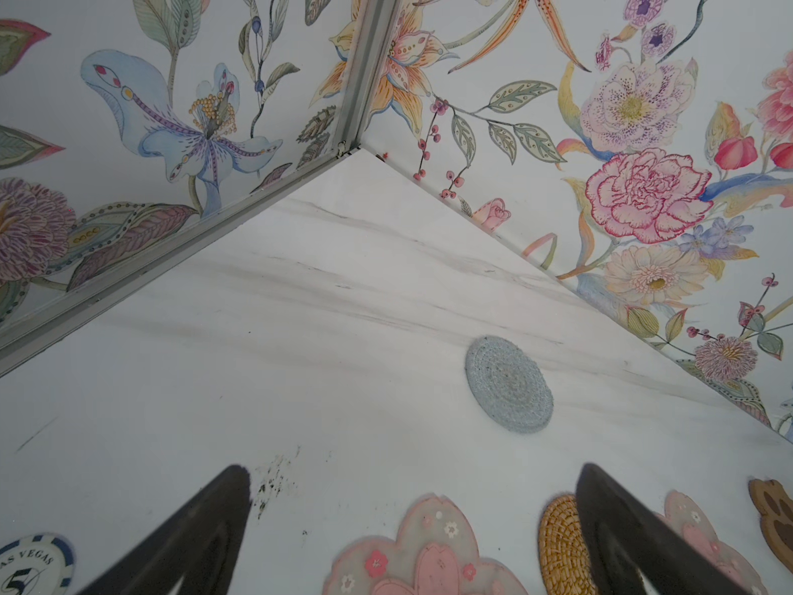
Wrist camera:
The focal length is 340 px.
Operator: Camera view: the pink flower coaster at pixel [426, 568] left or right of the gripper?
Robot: right
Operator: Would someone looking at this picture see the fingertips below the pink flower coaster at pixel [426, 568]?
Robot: no
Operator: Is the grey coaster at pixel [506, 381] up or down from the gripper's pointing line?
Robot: down
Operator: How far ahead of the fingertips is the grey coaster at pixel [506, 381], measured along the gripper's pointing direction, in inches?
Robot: 9.2 in
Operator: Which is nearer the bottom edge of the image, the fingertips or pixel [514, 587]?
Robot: pixel [514, 587]
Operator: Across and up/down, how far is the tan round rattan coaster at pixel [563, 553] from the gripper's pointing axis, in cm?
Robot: 12.9 cm right and 22.4 cm down
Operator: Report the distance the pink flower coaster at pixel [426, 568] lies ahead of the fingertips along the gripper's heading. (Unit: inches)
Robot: 2.8 in
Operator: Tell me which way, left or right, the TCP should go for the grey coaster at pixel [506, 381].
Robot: right
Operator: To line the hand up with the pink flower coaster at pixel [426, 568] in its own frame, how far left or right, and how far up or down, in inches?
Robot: 0.4 in right and 7.3 in down
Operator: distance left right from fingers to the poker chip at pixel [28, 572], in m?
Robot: 0.192 m left
